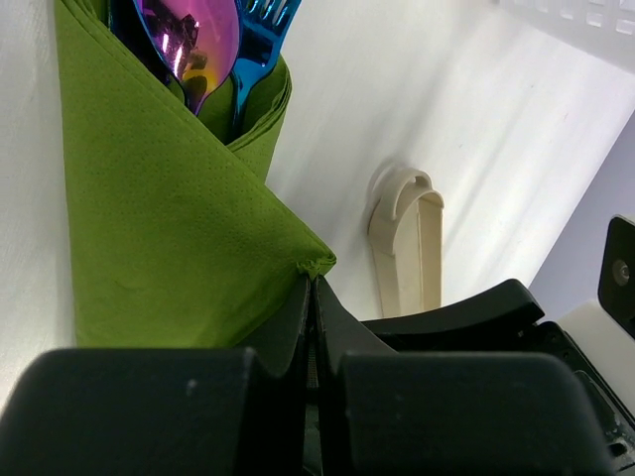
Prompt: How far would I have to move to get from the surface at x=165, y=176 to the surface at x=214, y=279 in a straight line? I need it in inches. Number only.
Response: 1.7

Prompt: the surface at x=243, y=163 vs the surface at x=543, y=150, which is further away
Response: surface at x=543, y=150

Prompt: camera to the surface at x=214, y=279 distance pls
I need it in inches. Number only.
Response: 5.7

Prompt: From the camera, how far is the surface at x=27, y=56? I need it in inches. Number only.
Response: 4.0

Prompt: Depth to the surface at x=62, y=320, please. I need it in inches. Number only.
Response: 5.4

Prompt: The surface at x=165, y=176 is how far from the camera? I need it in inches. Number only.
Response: 4.8

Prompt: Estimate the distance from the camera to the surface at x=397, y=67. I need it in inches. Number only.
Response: 7.6

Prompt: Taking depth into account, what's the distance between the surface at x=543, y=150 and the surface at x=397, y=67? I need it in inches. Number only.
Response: 9.9

